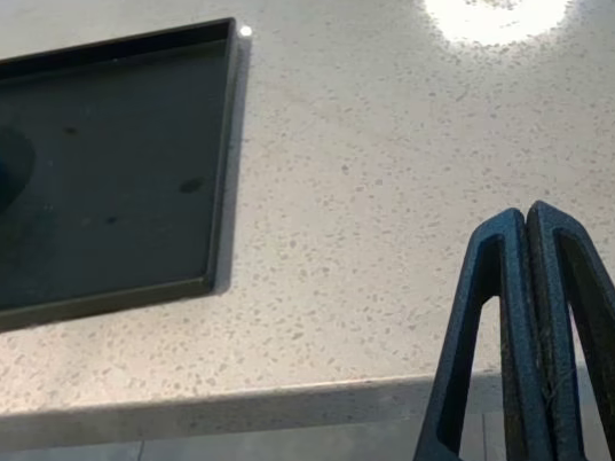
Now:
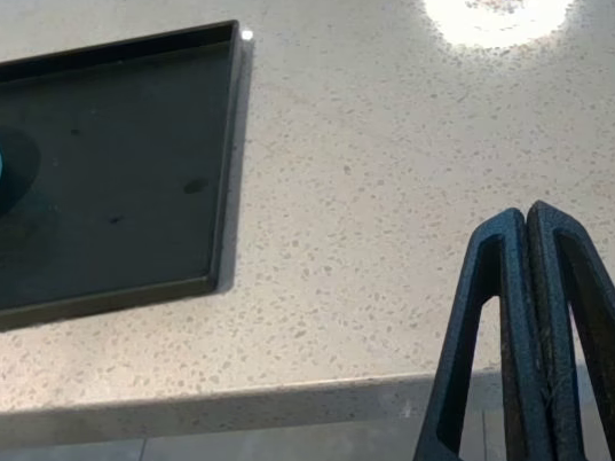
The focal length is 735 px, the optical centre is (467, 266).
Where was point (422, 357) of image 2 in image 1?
[420, 359]
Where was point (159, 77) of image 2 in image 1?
[156, 75]
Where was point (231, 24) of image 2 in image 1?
[228, 22]
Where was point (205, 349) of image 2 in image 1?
[202, 351]
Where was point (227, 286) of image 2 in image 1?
[223, 287]
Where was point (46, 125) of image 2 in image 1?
[41, 124]
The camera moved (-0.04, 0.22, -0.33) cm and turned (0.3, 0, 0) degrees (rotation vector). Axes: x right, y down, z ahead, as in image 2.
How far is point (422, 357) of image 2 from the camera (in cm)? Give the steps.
Match in image 1: (420, 359)
Lens distortion: small
Corrected for the turn = (420, 359) rotated by (-0.3, 0, 0) degrees = (420, 363)
Disparity in y = 363 - 357 = 6 px, too small to triangulate
Depth by eye: about 33.3 cm
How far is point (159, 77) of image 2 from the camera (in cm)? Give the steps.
Match in image 1: (156, 75)
Lens distortion: small
Corrected for the turn = (156, 75) rotated by (-0.3, 0, 0) degrees = (156, 79)
Disparity in x = 156 - 159 = -3 px, too small to triangulate
Depth by eye: about 49.7 cm
